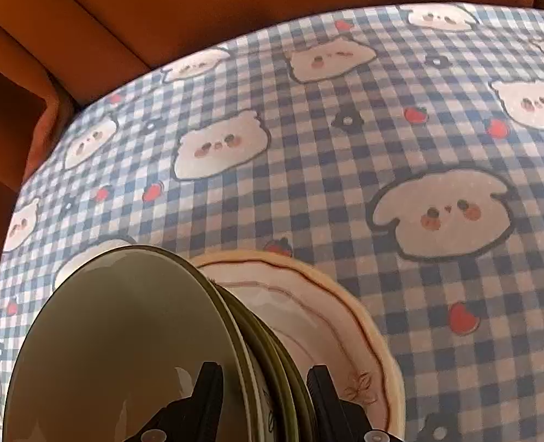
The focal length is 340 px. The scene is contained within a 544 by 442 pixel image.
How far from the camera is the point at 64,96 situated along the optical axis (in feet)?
1.427

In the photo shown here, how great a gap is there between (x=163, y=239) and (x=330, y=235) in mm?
148

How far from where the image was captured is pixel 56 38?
341 mm

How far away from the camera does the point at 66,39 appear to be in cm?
35.1

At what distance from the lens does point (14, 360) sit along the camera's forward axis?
0.290m

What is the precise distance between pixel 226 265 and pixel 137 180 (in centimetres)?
20.3

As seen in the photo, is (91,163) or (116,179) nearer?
(116,179)

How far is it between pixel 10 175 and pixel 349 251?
2.000ft

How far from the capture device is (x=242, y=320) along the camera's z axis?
10.6cm

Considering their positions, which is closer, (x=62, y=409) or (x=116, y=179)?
(x=62, y=409)

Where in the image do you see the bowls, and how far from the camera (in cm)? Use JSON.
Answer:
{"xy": [112, 369], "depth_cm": 12.0}

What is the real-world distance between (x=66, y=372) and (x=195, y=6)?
0.444 meters

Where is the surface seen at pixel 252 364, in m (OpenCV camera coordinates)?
(-0.005, 0.040, 0.088)

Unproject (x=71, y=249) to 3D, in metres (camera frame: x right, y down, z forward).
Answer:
(-0.227, 0.023, 0.333)

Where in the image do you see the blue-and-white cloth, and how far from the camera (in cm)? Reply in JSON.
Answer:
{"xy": [456, 145], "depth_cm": 25.7}

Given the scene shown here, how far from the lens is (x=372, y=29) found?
0.367 meters

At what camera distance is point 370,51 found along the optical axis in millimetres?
346

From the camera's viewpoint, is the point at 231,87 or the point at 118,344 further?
the point at 231,87

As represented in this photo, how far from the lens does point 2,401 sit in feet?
0.883

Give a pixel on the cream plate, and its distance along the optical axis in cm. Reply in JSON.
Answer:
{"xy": [353, 342], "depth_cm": 15.4}
